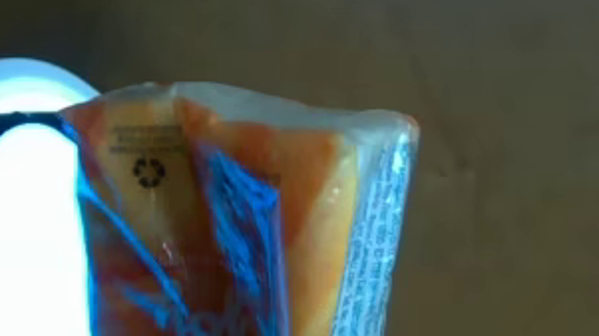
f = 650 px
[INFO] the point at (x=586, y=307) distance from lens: 11.0 inches
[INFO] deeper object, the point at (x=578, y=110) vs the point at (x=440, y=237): The point at (x=440, y=237)
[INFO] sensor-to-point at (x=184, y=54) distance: 8.2 inches
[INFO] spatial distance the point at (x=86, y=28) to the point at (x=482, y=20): 4.8 inches
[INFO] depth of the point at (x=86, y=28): 8.1 inches
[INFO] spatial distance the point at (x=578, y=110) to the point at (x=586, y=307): 4.5 inches
